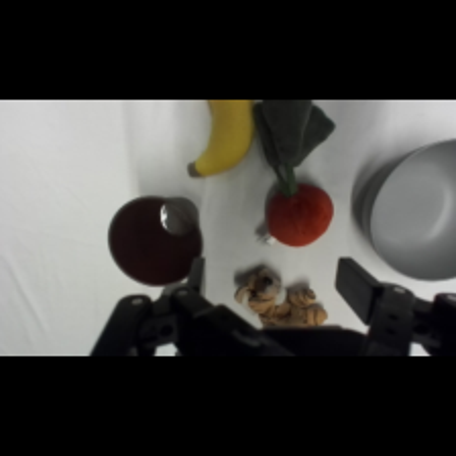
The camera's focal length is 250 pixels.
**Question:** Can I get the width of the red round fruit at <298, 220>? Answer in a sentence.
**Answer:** The red round fruit at <298, 220> has a width of 8.0 cm.

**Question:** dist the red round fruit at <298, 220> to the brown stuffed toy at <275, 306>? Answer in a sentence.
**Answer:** The red round fruit at <298, 220> and the brown stuffed toy at <275, 306> sit about 13.3 cm from each other.

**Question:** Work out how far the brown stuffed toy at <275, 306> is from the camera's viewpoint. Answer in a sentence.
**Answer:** In this image, the depth of the brown stuffed toy at <275, 306> is roughly 35.1 cm.

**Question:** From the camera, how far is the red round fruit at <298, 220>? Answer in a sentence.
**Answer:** The distance from the camera to the red round fruit at <298, 220> is 29.5 cm.

